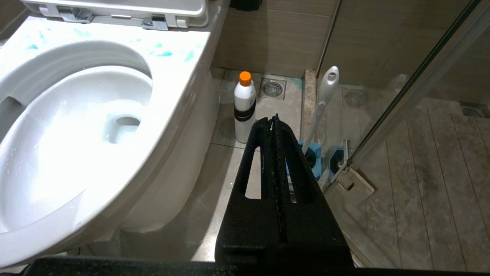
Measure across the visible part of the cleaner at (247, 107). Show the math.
Real span ~ 6.1 cm
Endpoints: (234, 107), (255, 107)
Apparent span = 255 - 234 = 21 px
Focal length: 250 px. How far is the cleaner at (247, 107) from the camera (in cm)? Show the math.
Depth = focal length * real span / apparent span = 250 * 6.1 / 21 = 72.6 cm
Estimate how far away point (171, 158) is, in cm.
53.1
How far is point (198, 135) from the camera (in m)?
0.680
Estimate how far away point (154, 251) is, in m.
0.672
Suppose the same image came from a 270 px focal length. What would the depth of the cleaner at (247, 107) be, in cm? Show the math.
Depth = focal length * real span / apparent span = 270 * 6.1 / 21 = 78.4 cm
